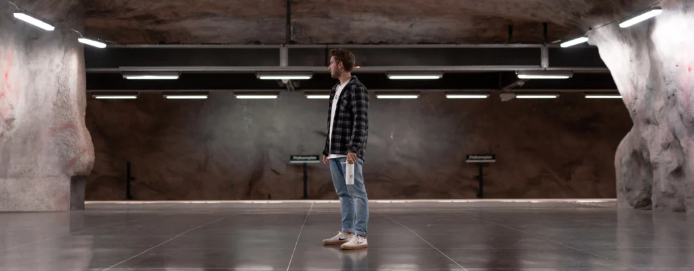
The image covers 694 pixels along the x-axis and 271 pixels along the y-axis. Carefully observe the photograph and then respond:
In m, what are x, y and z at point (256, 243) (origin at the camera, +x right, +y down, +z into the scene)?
(-0.92, 1.10, 6.02)

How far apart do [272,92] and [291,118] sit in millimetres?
2801

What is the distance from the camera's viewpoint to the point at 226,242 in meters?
6.17

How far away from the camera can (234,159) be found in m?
23.8

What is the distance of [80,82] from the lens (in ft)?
44.0

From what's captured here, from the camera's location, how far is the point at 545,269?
436 cm

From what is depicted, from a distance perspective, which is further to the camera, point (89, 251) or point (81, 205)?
point (81, 205)

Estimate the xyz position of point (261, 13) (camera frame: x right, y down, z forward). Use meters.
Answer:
(-2.09, -2.99, 14.57)

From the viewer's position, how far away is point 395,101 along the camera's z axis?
2406cm

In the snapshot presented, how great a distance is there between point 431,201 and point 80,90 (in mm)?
10312

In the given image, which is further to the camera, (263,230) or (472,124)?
(472,124)

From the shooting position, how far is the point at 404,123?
2398 cm

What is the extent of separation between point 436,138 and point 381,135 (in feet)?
7.32

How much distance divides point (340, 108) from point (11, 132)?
31.1 ft

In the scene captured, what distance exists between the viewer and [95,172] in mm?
23688

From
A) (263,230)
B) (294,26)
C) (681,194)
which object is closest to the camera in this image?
(263,230)

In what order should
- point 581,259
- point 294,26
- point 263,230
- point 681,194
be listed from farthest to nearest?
1. point 294,26
2. point 681,194
3. point 263,230
4. point 581,259

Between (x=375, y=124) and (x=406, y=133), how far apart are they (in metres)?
1.31

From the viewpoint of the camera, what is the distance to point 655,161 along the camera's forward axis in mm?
11883

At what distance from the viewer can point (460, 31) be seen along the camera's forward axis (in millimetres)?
16438

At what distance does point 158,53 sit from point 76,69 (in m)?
2.97

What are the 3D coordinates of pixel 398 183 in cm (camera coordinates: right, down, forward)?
(209, 195, 2384)

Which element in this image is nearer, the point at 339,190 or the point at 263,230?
the point at 339,190
